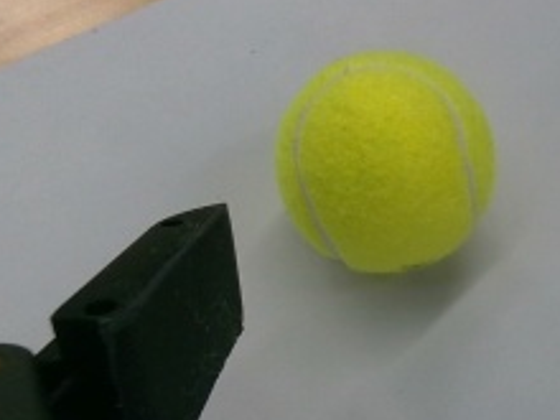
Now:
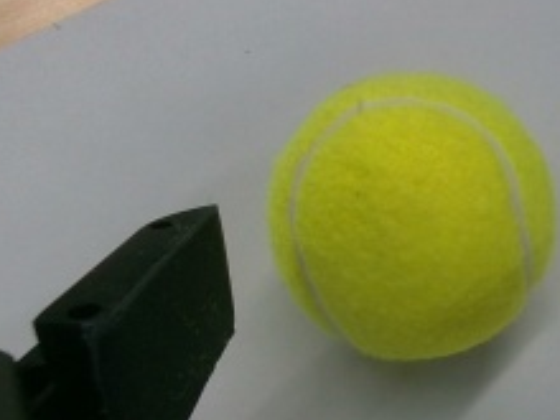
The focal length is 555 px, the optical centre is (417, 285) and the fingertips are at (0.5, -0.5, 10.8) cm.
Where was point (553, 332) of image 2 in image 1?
[505, 267]
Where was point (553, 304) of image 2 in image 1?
[503, 242]
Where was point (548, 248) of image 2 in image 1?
[490, 180]
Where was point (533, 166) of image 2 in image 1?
[474, 116]
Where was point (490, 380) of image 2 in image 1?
[452, 299]
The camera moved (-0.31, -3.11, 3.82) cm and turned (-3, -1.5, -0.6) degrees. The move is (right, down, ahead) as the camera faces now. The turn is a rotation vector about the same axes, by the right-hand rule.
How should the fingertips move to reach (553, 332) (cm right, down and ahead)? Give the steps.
In image 1: (505, 267)
Lens distortion: small
Without the rotation = (505, 267) rotated by (3, 1.5, 0.6) degrees = (521, 239)
Disparity in y = 239 - 332 = -93 px
Pixels from centre = 239 - 285 = -46 px
Depth = (focal length * move down - pixels from centre * move ahead) / disparity = (555 * (-3.11) - (-46) * 3.82) / (-93) = (-1726.05 - (-175.72)) / (-93) = -1550.33 / (-93) = 16.7 cm
Right of the camera = (x - centre x) * depth / focal length = (553 - 417) * 16.7 / 555 = 4.1 cm
Down from the camera = (y - centre y) * depth / focal length = (332 - 285) * 16.7 / 555 = 1.4 cm
Offset = (right, down, depth) - fingertips = (4.1, 1.4, 16.7) - (0.5, -0.5, 10.8) = (3.6, 1.9, 5.9) cm
Between the fingers? no
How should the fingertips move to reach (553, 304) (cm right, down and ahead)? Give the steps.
In image 1: (503, 242)
Lens distortion: small
Without the rotation = (503, 242) rotated by (3, 1.5, 0.6) degrees = (519, 213)
Disparity in y = 213 - 304 = -91 px
Pixels from centre = 213 - 285 = -72 px
Depth = (focal length * move down - pixels from centre * move ahead) / disparity = (555 * (-3.11) - (-72) * 3.82) / (-91) = (-1726.05 - (-275.04)) / (-91) = -1451.01 / (-91) = 15.9 cm
Right of the camera = (x - centre x) * depth / focal length = (553 - 417) * 15.9 / 555 = 3.9 cm
Down from the camera = (y - centre y) * depth / focal length = (304 - 285) * 15.9 / 555 = 0.5 cm
Offset = (right, down, depth) - fingertips = (3.9, 0.5, 15.9) - (0.5, -0.5, 10.8) = (3.4, 1.0, 5.1) cm
Between the fingers? no
